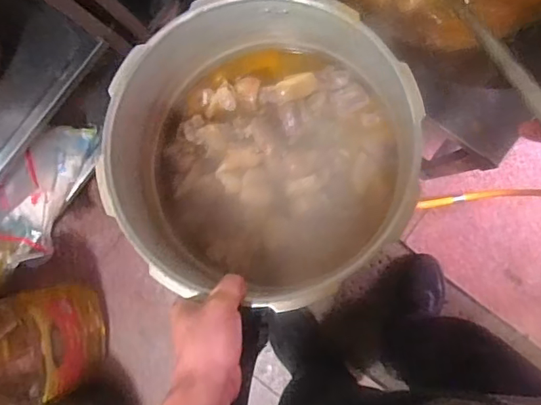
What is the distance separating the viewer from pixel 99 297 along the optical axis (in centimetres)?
141.2

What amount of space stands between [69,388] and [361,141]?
88.8cm

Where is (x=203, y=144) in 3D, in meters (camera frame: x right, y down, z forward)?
(-0.087, -0.079, 0.681)

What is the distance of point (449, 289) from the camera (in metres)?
1.28

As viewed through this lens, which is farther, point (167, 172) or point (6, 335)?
point (6, 335)

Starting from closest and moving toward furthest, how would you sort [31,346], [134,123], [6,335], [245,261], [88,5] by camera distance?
1. [134,123]
2. [245,261]
3. [88,5]
4. [31,346]
5. [6,335]

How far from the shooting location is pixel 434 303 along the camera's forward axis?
1274mm

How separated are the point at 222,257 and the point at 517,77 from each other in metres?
0.41

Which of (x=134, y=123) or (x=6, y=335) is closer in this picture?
(x=134, y=123)

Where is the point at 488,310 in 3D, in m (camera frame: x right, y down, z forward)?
(0.549, 0.269, 1.289)

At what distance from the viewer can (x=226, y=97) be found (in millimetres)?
700

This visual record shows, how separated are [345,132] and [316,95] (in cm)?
6.3

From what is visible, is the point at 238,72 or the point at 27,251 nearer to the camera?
the point at 238,72

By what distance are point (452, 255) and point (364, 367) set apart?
0.36 m

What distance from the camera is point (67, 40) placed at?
3.091ft

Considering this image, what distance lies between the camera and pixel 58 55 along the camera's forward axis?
0.94 meters

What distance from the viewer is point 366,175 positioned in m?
0.66

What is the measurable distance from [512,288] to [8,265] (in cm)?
123.9

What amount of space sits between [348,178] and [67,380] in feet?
2.79

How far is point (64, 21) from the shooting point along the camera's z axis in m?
0.92

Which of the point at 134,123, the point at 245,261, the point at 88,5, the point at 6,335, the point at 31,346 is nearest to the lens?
the point at 134,123

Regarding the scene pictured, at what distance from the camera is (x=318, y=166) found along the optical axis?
661 millimetres

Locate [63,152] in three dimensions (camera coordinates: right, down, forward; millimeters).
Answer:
(-463, -118, 1190)
